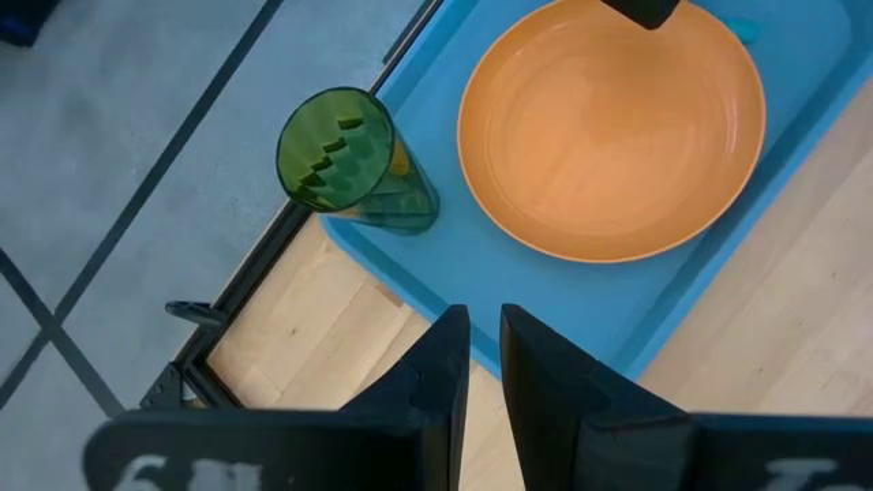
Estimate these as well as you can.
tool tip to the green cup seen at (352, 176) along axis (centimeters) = 27
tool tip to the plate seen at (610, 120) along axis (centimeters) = 32
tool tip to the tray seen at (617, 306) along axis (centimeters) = 24
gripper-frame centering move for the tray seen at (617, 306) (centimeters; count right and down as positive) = +14, +12
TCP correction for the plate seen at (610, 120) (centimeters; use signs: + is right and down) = +14, -3
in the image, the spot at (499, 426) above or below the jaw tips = below
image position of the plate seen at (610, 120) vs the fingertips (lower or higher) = higher
